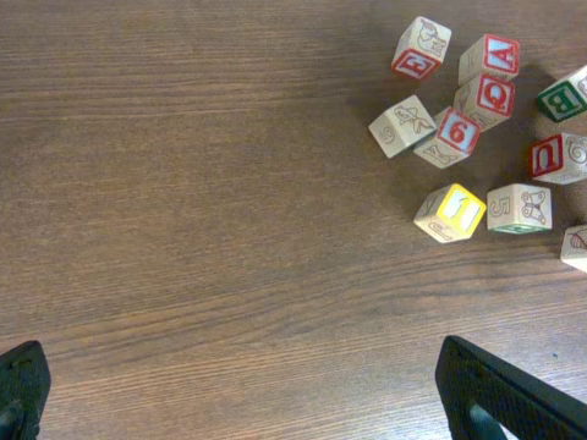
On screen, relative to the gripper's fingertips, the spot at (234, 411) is lower.
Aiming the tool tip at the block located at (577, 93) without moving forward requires 268 mm right and 25 mm up.
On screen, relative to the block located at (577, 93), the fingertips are lower.
